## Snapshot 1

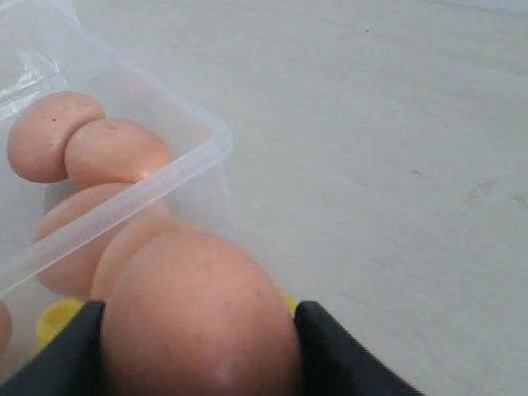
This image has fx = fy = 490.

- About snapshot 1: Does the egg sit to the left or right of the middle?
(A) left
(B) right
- A
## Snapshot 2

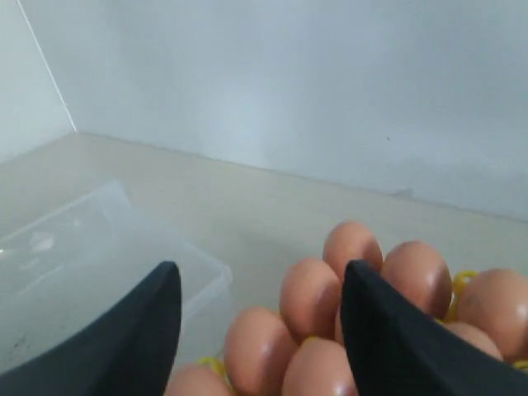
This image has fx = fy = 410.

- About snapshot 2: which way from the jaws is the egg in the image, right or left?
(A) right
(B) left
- A
